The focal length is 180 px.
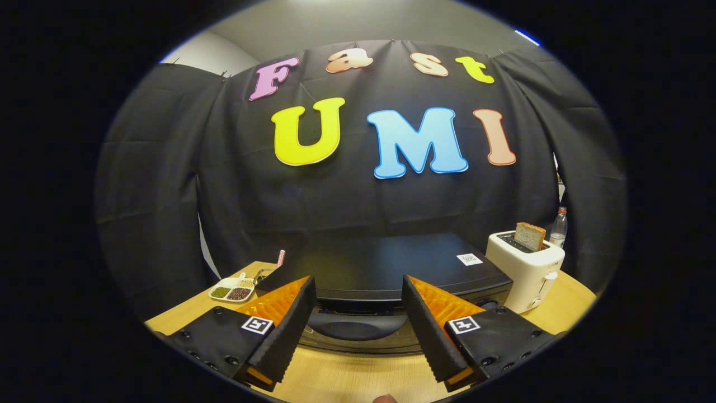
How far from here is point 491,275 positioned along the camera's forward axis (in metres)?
0.169

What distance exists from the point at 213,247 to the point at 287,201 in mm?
587

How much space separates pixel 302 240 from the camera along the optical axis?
692 mm

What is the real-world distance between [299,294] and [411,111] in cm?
75.6

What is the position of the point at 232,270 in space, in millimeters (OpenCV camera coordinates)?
(-688, 371, 736)

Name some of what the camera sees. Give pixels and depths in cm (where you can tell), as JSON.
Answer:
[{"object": "white toaster", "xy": [526, 268]}, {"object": "bottle", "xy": [558, 226]}, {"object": "small divided dish", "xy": [232, 290], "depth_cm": 38.9}, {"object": "black toaster oven", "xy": [392, 268], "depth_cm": 23.5}, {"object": "door handle", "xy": [358, 327]}, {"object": "wooden table", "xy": [347, 381]}]

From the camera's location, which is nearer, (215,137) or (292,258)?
(292,258)

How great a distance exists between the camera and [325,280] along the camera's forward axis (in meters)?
0.213

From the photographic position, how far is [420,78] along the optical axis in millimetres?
596

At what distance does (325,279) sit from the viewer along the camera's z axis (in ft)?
0.717

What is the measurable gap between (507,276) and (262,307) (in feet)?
0.822

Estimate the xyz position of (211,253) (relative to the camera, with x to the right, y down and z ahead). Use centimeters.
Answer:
(-84.8, 28.8, 73.2)

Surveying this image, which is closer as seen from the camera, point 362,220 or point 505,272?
point 505,272

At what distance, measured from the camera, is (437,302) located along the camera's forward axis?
0.314 feet

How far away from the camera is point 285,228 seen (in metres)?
0.695

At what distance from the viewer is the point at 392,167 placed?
2.086ft

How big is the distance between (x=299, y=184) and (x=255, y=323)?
2.189ft

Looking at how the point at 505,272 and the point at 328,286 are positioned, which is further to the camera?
the point at 505,272
